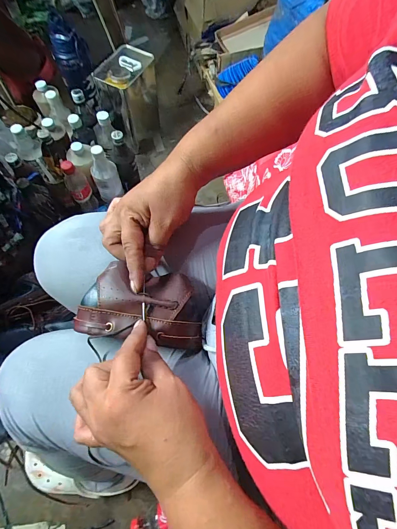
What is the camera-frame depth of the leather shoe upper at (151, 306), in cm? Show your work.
Opposite edges: (78, 306), (201, 324)
True size parallel to the image plane ≈ 13.3 cm
Size in pixels = sqrt((201 - 78)^2 + (324 - 306)^2) = 124 px
Focal length ≈ 280 px
Depth = focal length * true size / size in pixels = 280 * 13.3 / 124 = 30.0 cm
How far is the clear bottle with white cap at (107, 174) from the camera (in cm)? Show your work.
Opposite edges: (93, 145), (114, 198)
True size parallel to the image plane ≈ 15.3 cm
Size in pixels = sqrt((114 - 93)^2 + (198 - 145)^2) = 57 px
Depth = focal length * true size / size in pixels = 280 * 15.3 / 57 = 75.2 cm
